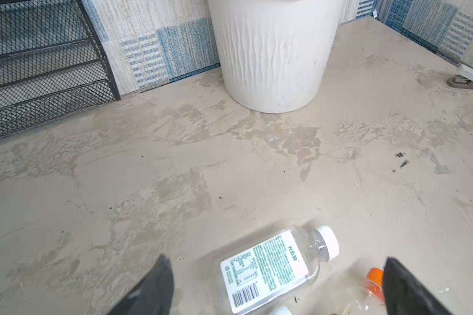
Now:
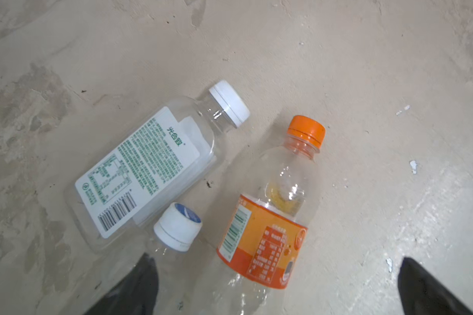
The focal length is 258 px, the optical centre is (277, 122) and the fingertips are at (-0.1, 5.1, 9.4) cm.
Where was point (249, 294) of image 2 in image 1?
out of view
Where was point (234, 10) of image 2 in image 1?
[329, 178]
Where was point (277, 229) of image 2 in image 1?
out of view
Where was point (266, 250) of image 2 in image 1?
out of view
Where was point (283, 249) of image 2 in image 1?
out of view
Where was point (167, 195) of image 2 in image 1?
[279, 295]
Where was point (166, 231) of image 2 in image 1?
out of view
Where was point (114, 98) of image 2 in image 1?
[240, 209]
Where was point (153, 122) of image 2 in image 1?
[279, 238]
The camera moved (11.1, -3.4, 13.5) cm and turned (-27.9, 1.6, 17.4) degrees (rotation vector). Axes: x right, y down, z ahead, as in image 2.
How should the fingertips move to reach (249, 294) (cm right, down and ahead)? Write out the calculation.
In image 1: out of view, so can't triangulate
Depth ≈ 17.1 cm
Right of the camera ≈ -1.8 cm
Down from the camera ≈ 10.7 cm
From the fingertips = (right, down, depth) - fingertips = (-1.8, 10.7, 17.1) - (-0.1, 5.1, 9.4) = (-1.7, 5.6, 7.7) cm
Would closing now pinch that exact spot? no
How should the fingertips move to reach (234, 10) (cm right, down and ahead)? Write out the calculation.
In image 1: (329, 178)
Lens distortion: small
With the camera's turn undone = (329, 178) rotated by (27.9, -1.6, -17.4) degrees = (318, 34)
Disparity in x = 318 - 234 = 84 px
Pixels from centre = 318 - 277 = 41 px
Depth = (focal length · move right - pixels from centre · move ahead) / disparity = (258 · 11.1 - 41 · 13.5) / 84 = (2863.8 - 553.5) / 84 = 2310.3 / 84 = 27.5 cm
Right of the camera ≈ -4.6 cm
Down from the camera ≈ -11.2 cm
From the fingertips = (right, down, depth) - fingertips = (-4.6, -11.2, 27.5) - (-0.1, 5.1, 9.4) = (-4.5, -16.3, 18.1) cm
Would closing now pinch that exact spot? no
